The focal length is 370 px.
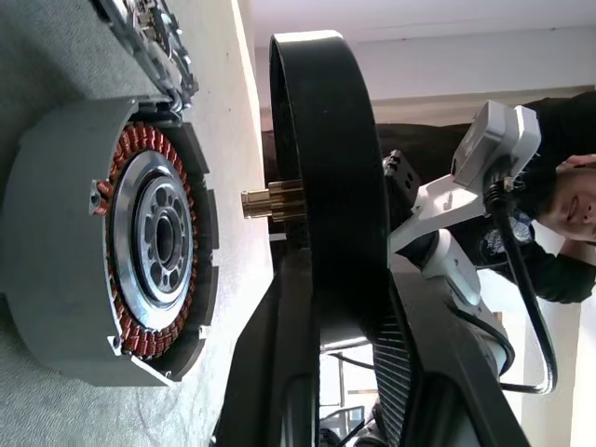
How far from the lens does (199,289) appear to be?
220mm

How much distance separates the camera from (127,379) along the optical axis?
14.3 centimetres

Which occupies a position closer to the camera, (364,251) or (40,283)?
(364,251)

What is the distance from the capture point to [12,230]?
0.109 metres

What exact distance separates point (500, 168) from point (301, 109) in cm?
16.5

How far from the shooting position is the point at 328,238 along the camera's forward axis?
73 mm

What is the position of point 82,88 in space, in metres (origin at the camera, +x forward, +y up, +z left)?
(0.161, 0.061, 0.096)

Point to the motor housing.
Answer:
(112, 242)

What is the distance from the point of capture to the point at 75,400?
152mm

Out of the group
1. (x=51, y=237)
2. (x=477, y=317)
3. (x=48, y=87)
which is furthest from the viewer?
(x=477, y=317)

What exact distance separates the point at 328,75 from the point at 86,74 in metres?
0.140

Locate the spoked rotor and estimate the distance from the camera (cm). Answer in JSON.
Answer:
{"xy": [326, 177], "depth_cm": 7.2}

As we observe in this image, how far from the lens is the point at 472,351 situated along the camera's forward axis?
0.213 ft

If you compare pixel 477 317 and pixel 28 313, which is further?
pixel 477 317

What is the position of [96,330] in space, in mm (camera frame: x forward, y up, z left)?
(115, -34, 64)

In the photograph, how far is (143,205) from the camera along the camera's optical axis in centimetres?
14.7

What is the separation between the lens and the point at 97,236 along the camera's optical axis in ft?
0.362

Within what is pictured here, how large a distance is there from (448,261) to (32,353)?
0.249 metres

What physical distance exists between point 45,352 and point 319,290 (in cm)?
10.2
